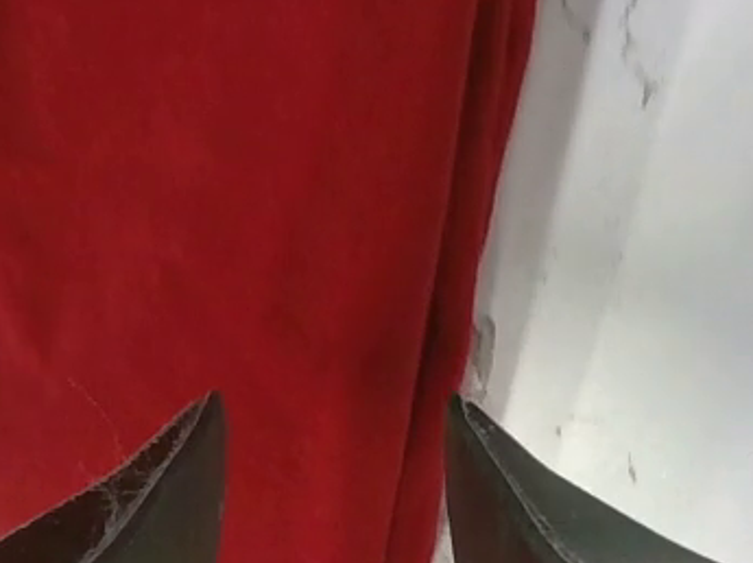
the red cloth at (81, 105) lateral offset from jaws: 5.3 cm left.
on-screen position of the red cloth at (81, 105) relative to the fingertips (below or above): Above.
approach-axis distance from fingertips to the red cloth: 6.9 cm.
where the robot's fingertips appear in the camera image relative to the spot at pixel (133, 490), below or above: Above.
